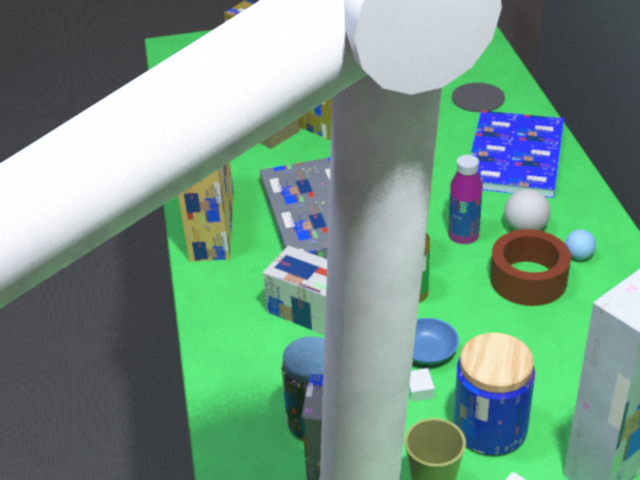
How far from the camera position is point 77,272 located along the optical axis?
2.622m

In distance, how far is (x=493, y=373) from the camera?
43.99 inches

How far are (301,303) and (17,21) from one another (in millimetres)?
2783

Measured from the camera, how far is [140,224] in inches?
108.82

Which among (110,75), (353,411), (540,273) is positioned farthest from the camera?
(110,75)

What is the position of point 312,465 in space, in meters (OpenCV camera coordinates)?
(-0.008, 0.237, 1.063)

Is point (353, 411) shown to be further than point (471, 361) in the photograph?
No

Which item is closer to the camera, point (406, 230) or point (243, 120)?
point (243, 120)

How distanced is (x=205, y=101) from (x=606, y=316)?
54.4cm

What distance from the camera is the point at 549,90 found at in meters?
2.187

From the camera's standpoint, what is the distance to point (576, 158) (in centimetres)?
162.9

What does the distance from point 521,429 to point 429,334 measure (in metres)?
0.211

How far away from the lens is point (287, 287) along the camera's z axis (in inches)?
52.31

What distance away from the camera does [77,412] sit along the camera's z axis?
7.393ft

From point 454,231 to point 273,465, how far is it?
0.469m

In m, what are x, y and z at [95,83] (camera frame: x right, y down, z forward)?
(-0.747, -0.521, 3.358)

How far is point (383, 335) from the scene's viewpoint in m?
0.761
